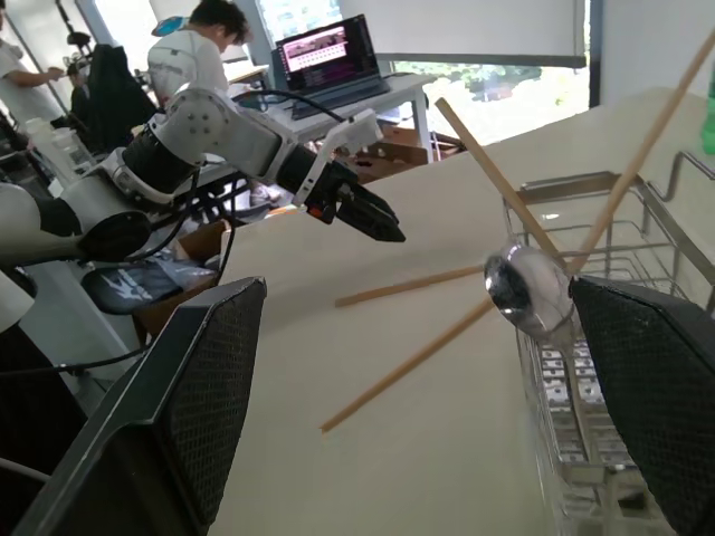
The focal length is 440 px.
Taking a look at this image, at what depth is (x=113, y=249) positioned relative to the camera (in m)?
0.427

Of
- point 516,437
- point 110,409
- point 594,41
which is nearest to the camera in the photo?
point 110,409

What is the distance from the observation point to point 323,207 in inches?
18.04

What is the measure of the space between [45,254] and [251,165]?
0.202 m

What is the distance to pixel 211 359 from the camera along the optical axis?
0.070 m

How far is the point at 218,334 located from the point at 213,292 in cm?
1.6

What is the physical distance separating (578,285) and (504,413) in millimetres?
261

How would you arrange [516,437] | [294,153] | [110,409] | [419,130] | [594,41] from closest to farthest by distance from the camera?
[110,409] → [516,437] → [294,153] → [594,41] → [419,130]

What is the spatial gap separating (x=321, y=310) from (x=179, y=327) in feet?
1.394

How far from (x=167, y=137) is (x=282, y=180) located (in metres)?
0.112

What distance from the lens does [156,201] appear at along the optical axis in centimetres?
43.1

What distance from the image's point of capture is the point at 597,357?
0.092 metres

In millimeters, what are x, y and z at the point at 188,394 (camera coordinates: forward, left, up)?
(62, 23, -18)

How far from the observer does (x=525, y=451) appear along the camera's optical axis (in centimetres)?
30.2

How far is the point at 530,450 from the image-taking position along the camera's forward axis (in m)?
0.302

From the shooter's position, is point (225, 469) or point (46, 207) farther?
point (46, 207)

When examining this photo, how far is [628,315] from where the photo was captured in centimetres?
8.0

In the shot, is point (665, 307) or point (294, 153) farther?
point (294, 153)

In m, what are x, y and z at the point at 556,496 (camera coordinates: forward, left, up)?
(0.272, -0.128, -0.143)

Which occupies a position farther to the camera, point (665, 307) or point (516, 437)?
point (516, 437)

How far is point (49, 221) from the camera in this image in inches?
15.17

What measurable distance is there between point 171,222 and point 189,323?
1.480ft

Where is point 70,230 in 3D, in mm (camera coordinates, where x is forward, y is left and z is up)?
(400, 257, 34)
